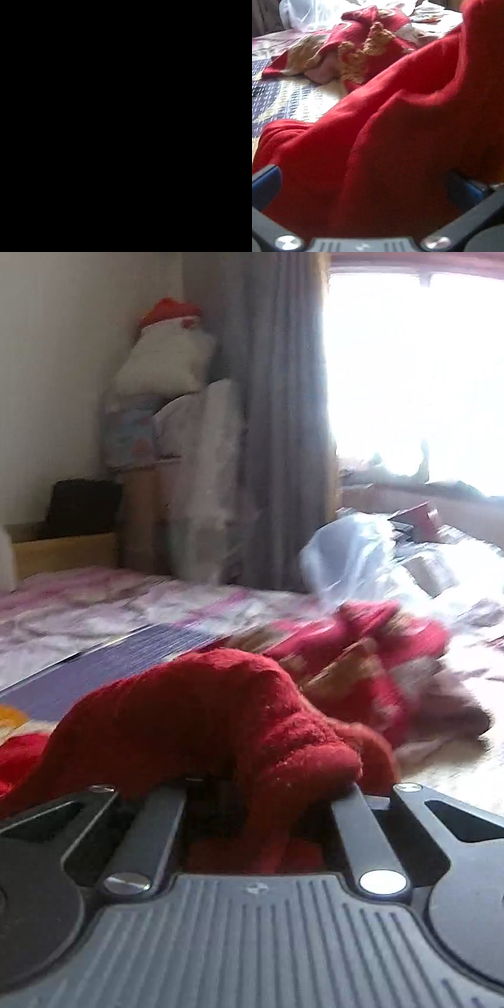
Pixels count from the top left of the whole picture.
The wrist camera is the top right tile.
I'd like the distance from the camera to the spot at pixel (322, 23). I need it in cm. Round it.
Around 116cm.
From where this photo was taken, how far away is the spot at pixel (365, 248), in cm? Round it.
That's 6cm.
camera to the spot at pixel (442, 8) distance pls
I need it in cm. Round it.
It's about 137cm away.
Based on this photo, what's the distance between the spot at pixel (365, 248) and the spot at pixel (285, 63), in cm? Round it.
Approximately 67cm.
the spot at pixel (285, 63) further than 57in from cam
nope
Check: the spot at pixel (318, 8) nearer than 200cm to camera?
yep
